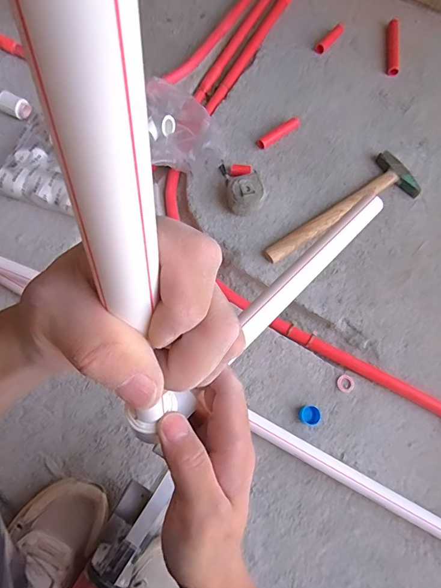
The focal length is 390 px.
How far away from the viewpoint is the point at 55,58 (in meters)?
0.084

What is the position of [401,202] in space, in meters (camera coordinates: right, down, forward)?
(0.323, -0.163, 0.699)

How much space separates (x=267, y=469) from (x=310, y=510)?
81mm

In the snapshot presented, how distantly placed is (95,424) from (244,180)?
44.6 cm

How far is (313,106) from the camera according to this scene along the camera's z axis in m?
0.754

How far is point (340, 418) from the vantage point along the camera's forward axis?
59.3 centimetres

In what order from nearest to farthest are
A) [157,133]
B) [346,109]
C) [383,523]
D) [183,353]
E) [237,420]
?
[183,353] → [237,420] → [383,523] → [157,133] → [346,109]

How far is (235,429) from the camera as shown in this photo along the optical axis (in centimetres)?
25.8

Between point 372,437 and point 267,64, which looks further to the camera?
point 267,64

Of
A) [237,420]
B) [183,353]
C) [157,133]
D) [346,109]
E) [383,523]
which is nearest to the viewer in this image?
[183,353]

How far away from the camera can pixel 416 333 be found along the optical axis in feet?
2.073

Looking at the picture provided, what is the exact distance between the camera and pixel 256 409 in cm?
59.5

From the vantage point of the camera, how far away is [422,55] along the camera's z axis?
78.5 cm

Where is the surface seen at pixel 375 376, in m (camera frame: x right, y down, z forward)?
(0.241, 0.128, 0.609)

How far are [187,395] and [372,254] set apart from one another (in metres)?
0.493

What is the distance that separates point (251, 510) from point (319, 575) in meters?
0.122

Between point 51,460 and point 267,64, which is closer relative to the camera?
point 51,460

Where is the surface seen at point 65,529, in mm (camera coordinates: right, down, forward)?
(-193, 293, 486)

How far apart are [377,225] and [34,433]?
2.111ft

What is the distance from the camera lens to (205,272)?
0.486 feet

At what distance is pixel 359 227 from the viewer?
41.7 centimetres

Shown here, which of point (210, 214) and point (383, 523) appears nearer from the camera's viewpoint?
point (383, 523)

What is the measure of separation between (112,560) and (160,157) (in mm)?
557
